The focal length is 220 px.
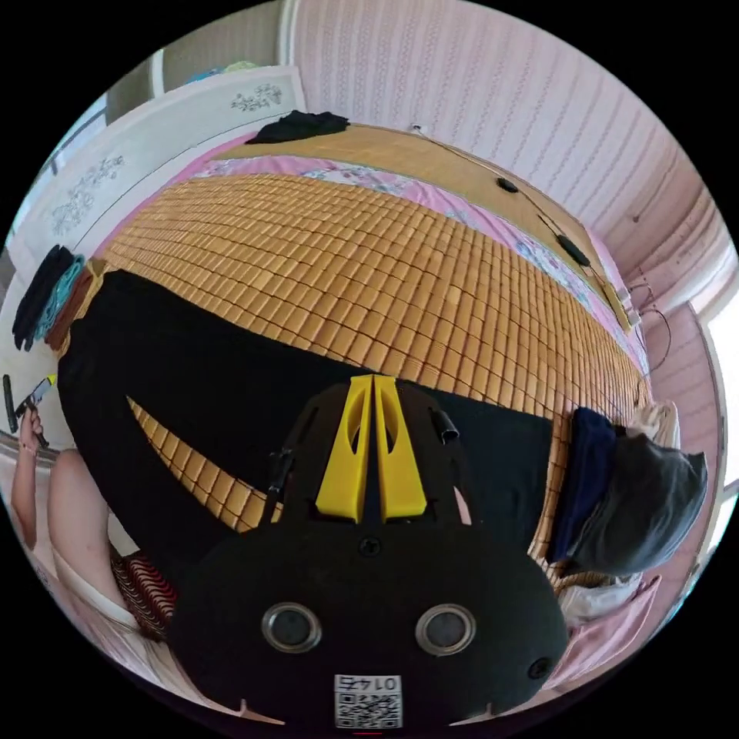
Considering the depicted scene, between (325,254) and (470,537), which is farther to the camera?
(325,254)

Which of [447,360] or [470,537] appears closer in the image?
[470,537]

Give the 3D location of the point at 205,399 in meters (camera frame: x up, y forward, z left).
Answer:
(-0.028, 0.224, 0.205)

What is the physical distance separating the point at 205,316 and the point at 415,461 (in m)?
0.344

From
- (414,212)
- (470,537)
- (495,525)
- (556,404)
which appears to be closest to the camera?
(470,537)

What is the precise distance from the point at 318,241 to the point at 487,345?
0.325 metres

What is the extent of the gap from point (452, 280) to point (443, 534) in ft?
1.196

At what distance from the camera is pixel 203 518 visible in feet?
0.583

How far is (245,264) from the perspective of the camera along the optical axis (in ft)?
0.980

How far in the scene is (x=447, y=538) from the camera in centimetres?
4.4

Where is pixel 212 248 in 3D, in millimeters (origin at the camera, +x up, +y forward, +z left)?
(248, 307, 304)

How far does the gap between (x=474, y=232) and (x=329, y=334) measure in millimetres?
416

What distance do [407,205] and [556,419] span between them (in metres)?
0.518

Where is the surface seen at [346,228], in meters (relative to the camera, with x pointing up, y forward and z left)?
(0.274, 0.344, 0.044)

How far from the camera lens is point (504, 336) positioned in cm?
30.3

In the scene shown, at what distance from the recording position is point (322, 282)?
299 mm

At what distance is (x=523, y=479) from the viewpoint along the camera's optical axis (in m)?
0.230

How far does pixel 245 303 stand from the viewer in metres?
0.275

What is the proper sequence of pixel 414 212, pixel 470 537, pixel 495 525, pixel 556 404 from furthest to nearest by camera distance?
pixel 414 212, pixel 556 404, pixel 495 525, pixel 470 537

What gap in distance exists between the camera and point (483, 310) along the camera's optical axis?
1.029 ft

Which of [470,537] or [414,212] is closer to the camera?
[470,537]

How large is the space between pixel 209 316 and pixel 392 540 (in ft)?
1.147

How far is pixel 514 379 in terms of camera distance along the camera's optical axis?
0.280m
